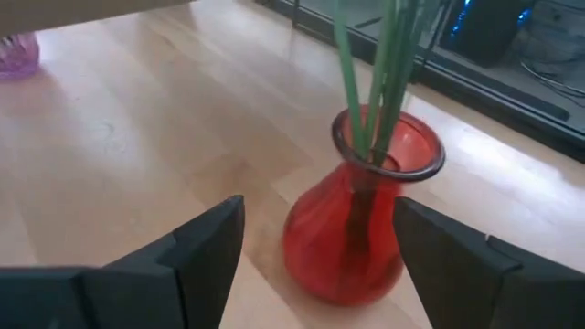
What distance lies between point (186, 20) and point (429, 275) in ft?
1.52

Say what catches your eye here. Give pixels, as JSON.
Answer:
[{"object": "round red glass vase", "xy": [359, 219]}]

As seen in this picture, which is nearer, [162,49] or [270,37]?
[162,49]

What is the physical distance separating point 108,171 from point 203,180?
7.1 cm

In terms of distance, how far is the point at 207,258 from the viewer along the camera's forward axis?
0.07m

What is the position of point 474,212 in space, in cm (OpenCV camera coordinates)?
(13.9, 3.8, 22.3)

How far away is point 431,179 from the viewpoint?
24.3 centimetres

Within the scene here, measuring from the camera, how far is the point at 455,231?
0.249ft

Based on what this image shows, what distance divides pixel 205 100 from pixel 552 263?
0.934ft

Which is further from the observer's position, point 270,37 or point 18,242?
point 270,37

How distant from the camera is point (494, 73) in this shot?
8.282 feet

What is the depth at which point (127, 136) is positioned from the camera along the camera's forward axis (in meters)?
0.25

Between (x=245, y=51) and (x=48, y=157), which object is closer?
(x=48, y=157)

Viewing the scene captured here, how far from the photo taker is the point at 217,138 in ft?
0.84

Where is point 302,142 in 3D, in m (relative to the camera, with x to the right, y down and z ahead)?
(0.010, -0.018, 0.263)

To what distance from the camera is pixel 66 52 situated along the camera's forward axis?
338 mm

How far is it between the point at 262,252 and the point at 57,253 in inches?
4.72

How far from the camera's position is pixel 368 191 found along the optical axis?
0.398ft
